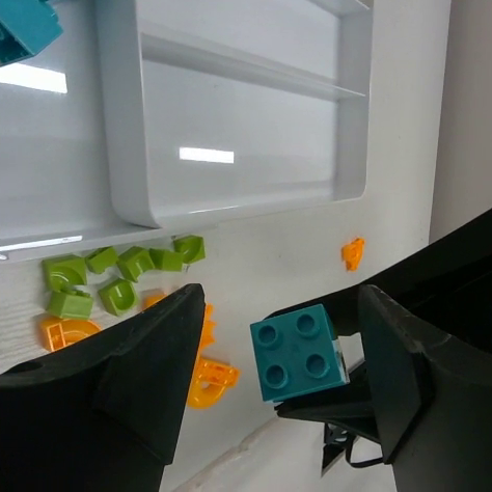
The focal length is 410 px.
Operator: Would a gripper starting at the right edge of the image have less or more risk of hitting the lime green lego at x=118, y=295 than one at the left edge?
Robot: less
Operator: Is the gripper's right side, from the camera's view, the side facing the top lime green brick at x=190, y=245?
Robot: no
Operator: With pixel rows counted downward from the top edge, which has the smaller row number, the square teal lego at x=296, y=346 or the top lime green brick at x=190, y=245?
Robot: the top lime green brick
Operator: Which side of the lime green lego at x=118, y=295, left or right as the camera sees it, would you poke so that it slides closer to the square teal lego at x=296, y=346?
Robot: left
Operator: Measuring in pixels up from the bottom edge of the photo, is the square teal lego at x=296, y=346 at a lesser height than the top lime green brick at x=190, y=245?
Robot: yes
